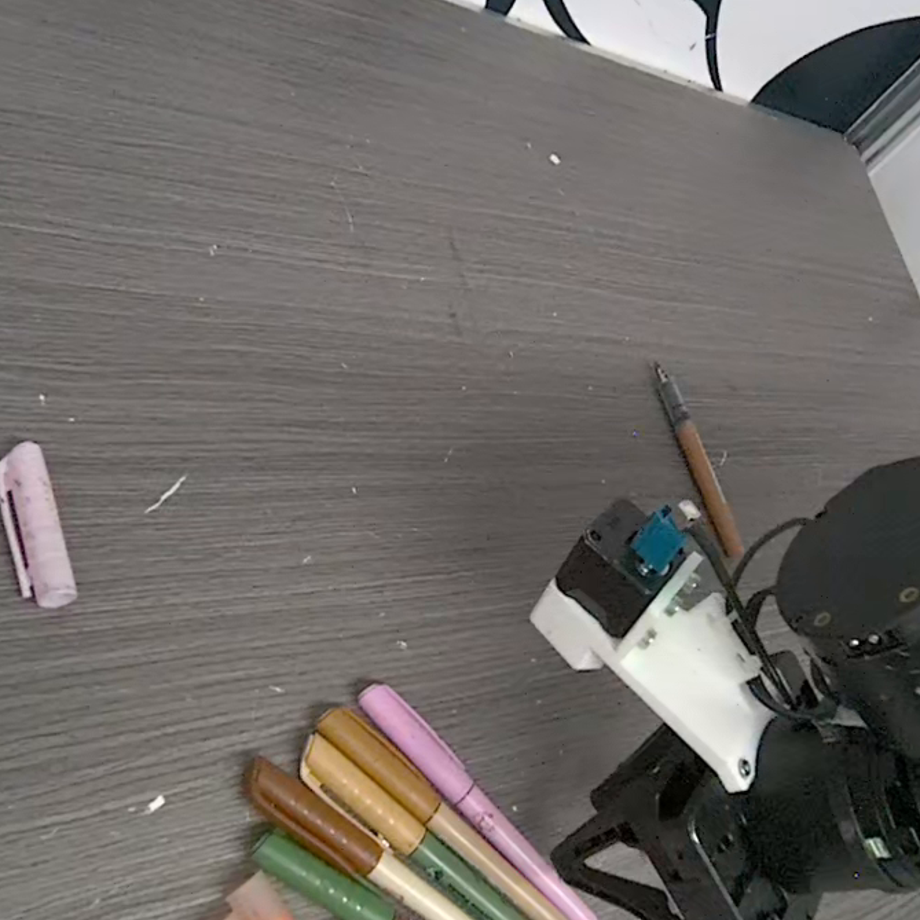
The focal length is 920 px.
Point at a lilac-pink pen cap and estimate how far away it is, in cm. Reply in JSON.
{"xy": [24, 487], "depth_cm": 33.5}
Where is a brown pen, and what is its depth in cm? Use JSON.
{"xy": [345, 728], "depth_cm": 36.8}
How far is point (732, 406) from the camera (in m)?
0.61
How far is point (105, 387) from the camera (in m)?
0.38
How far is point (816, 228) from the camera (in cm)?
75.5
